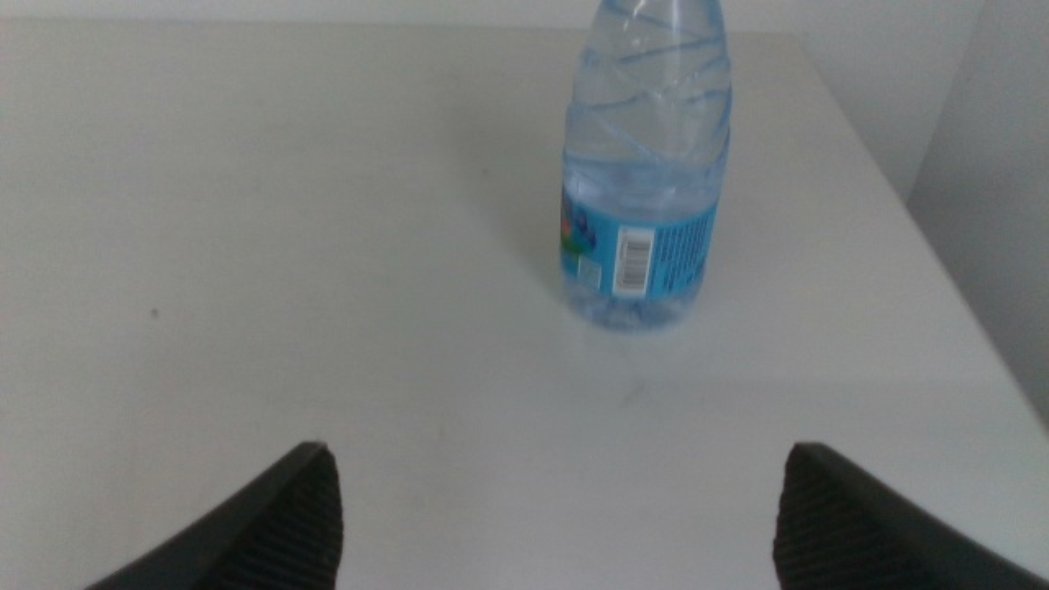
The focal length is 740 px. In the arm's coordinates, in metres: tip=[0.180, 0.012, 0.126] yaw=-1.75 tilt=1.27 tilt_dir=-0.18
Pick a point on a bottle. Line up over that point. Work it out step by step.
Bottle: at (644, 181)
Going straight down, the gripper lands: below the picture
Error right in the picture ≈ 0.036 m
Error up in the picture ≈ 0.163 m
Picture right, in the arm's axes = (cos(yaw), sin(yaw)) = (cos(-1.75), sin(-1.75)) = (-0.178, -0.984)
Picture up, in the arm's axes = (-sin(yaw), cos(yaw)) = (0.984, -0.178)
Move = error right · picture right + error up · picture up = 0.036 · (-0.178, -0.984) + 0.163 · (0.984, -0.178) = (0.154, -0.064) m
New position = tip + move = (0.180, 0.012) + (0.154, -0.064) = (0.334, -0.052) m
Distance to move = √(0.154² + (-0.064)²) = 0.167 m
Lined up to begin with (within 0.02 m)? 0.167 ≥ 0.02, so no
